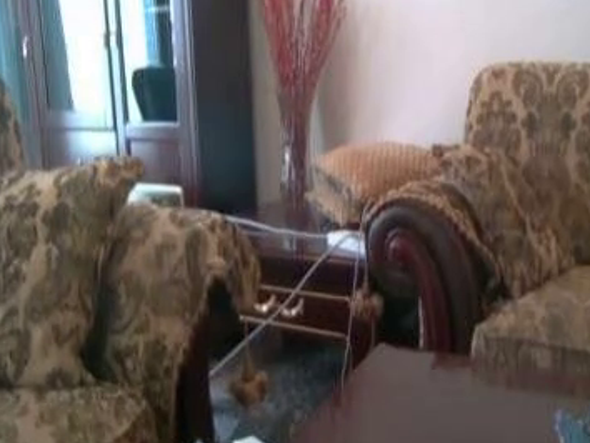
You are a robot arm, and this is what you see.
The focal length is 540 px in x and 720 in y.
- Estimate how far from the lens the spot at pixel column 462, row 92 is. (Unit: m) Round it.
- 2.2 m
- Depth-wise, which is further back, the spot at pixel column 74, row 130 or the spot at pixel column 357, row 343?
- the spot at pixel column 74, row 130
- How far into the scene is the spot at pixel column 497, row 277, counting from the camera in m? Round it.
- 1.4 m
- Which has more distance from the camera: the spot at pixel column 180, row 92 or the spot at pixel column 180, row 378?
- the spot at pixel column 180, row 92
- distance camera the spot at pixel column 170, row 32
(Unit: m) Round it.
- 2.6 m
